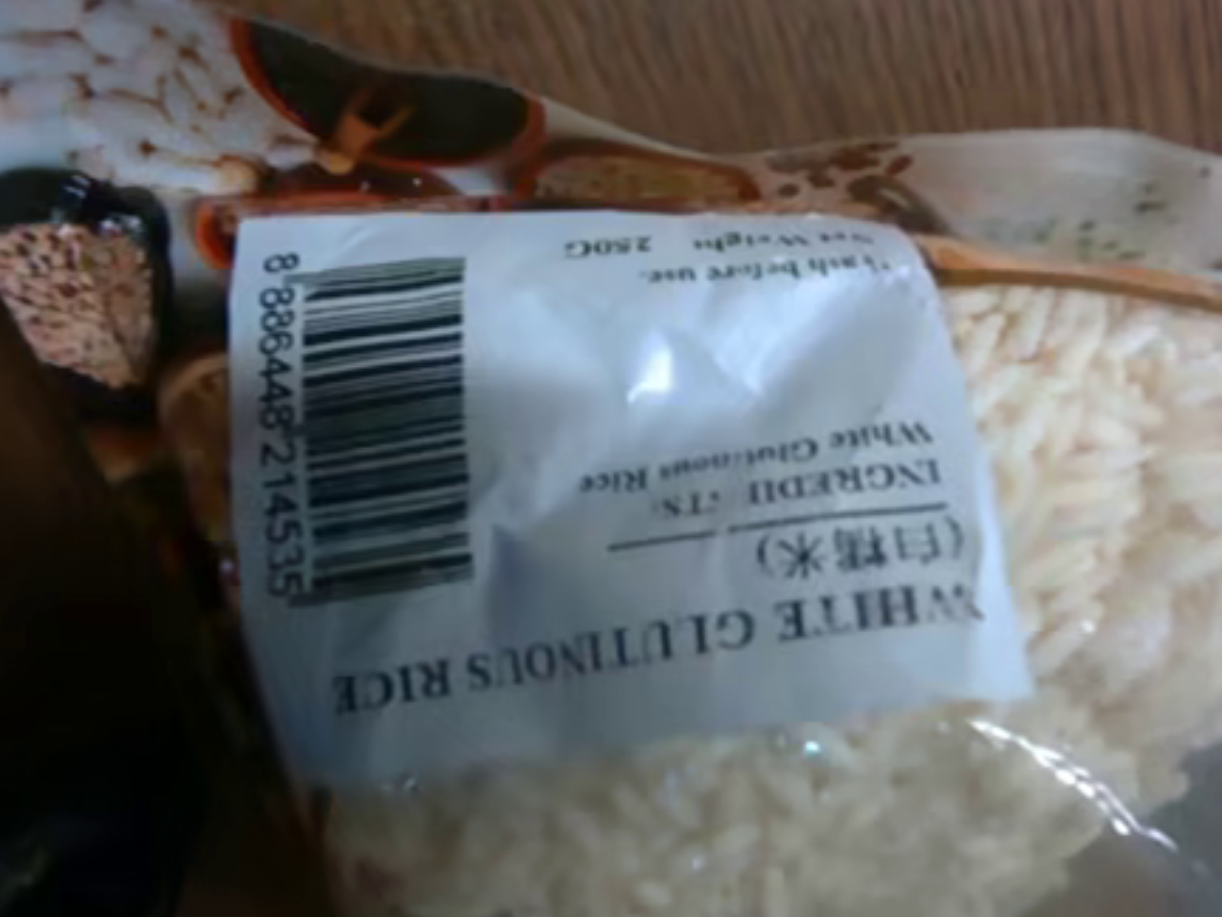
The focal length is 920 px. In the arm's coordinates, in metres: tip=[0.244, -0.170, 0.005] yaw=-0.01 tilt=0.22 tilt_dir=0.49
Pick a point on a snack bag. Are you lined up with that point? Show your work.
Snack bag: pixel (929, 428)
Going straight down, the gripper lands at: (658, 664)
Gap right in the picture ≈ 0.014 m
Gap up in the picture ≈ 0.042 m
Picture right, in the arm's axes = (cos(yaw), sin(yaw)) = (cos(-0.01), sin(-0.01)) = (1.000, -0.010)
Picture up, in the arm's axes = (-sin(yaw), cos(yaw)) = (0.010, 1.000)
Move = gap right · picture right + gap up · picture up = 0.014 · (1.000, -0.010) + 0.042 · (0.010, 1.000) = (0.014, 0.042) m
New position = tip + move = (0.244, -0.170) + (0.014, 0.042) = (0.258, -0.128) m
Distance to move = √(0.014² + 0.042²) = 0.044 m
Lined up (within 0.02 m)? 0.044 ≥ 0.02, so no
